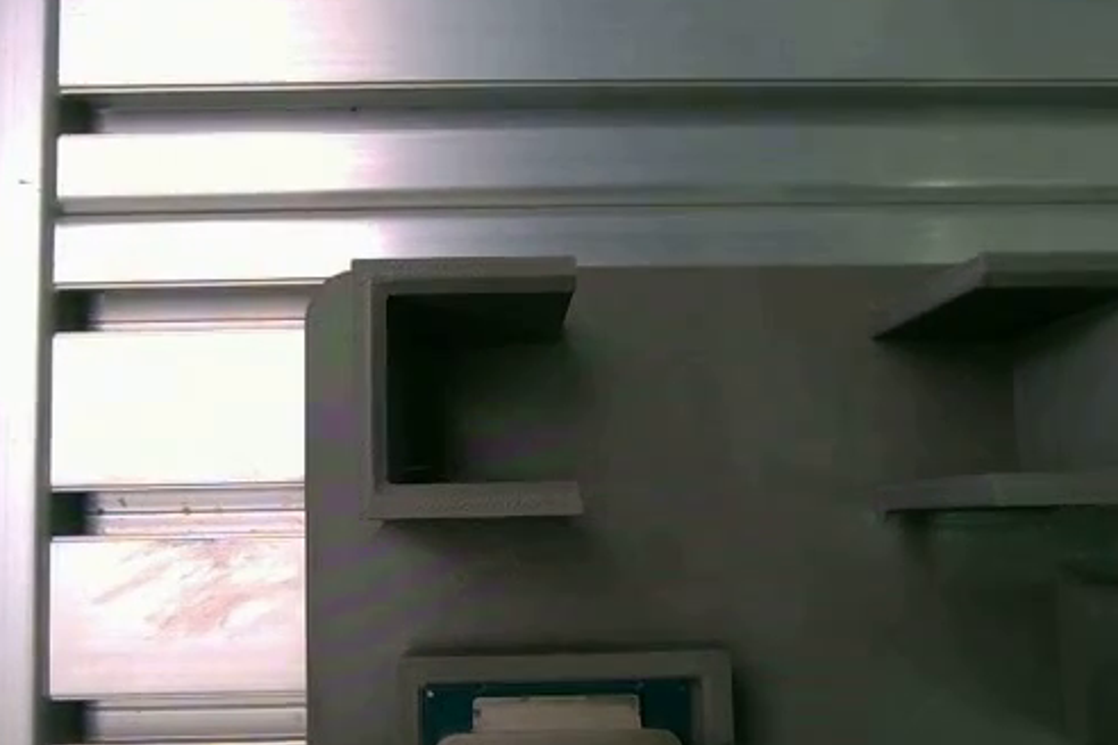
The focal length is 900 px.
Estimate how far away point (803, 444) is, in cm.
17.0
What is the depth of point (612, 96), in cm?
18.2
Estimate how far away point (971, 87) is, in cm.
18.3
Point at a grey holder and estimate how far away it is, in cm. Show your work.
Pixel: (1082, 341)
Edges: (1039, 256), (1046, 505)
Span in pixels = √((1046 - 1039)² + (505 - 256)²) = 249 px
Real span ≈ 3.8 cm
Depth = focal length · real span / span in pixels = 900 · 3.8 / 249 = 13.7 cm
